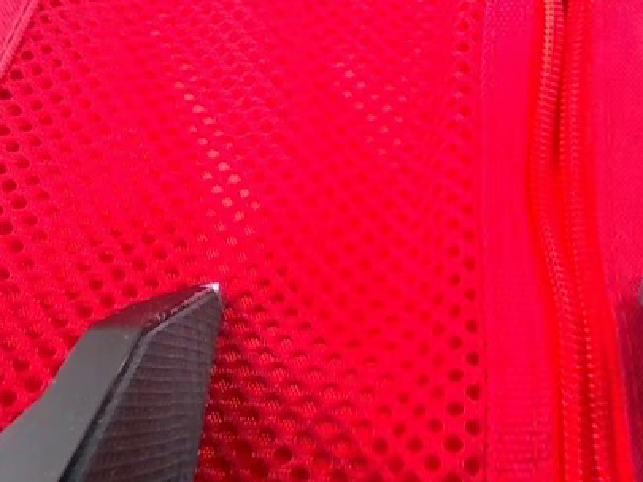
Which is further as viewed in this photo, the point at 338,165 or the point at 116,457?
the point at 338,165

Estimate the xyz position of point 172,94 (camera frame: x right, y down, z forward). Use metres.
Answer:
(-0.028, -0.028, 0.122)

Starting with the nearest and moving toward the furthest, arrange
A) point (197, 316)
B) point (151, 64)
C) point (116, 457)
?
point (116, 457), point (197, 316), point (151, 64)

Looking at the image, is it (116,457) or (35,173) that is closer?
(116,457)

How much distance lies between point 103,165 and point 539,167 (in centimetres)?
7.7

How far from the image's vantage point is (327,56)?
0.124m

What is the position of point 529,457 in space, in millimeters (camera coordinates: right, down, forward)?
(29, 30, 84)

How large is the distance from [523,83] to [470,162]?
19mm

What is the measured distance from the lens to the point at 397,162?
0.367 ft

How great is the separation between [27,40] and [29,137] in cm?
2.4

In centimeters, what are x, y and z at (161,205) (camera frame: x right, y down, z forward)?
(-2.8, -0.6, 11.2)

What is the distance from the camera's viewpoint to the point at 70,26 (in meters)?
0.130

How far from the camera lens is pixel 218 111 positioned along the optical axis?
119 millimetres

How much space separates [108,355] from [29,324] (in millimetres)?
39

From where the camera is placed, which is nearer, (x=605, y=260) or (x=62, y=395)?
(x=62, y=395)

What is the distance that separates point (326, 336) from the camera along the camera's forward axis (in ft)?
0.322

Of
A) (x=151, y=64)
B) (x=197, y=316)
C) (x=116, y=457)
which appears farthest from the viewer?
(x=151, y=64)

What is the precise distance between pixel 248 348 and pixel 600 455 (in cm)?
5.4

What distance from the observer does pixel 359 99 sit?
0.119 m

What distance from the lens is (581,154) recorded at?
10.5 centimetres

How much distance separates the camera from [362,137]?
0.115 meters

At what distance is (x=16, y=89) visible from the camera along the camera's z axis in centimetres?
12.2

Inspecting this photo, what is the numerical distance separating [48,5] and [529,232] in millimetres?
106
